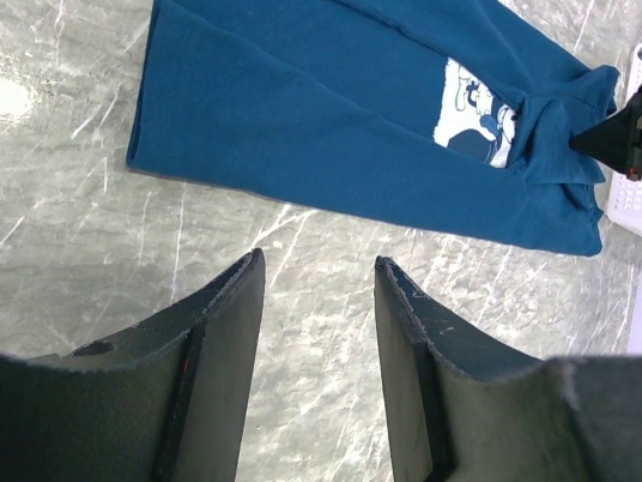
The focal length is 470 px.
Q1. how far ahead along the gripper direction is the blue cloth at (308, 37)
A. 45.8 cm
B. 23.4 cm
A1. B.

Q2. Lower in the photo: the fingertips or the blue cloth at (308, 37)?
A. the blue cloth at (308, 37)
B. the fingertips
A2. B.

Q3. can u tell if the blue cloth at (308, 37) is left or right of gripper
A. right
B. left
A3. B.

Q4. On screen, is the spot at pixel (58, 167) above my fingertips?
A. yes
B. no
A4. A.

